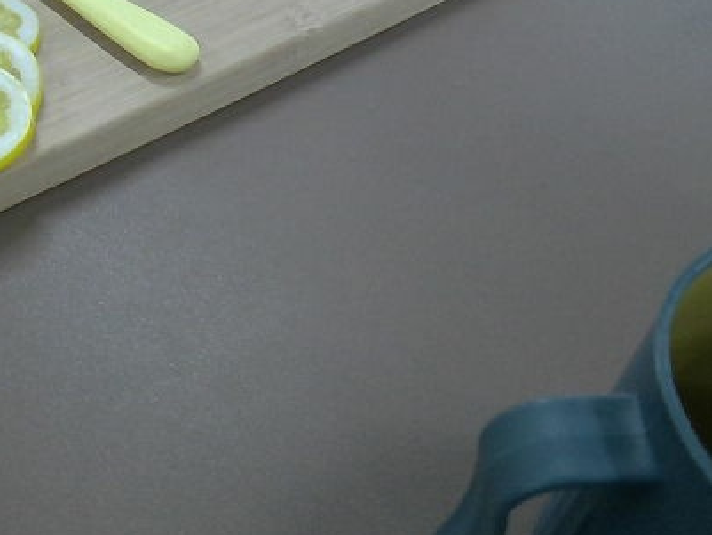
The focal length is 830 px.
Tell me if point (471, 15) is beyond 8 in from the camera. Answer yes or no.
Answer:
yes
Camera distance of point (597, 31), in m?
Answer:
I'd say 0.391 m.
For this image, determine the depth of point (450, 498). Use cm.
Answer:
Maybe 22.5 cm.
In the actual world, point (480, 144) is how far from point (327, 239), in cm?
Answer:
Close to 8.2 cm.
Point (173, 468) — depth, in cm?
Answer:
Looks like 22.1 cm.
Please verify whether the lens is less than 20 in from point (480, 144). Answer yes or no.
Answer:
yes
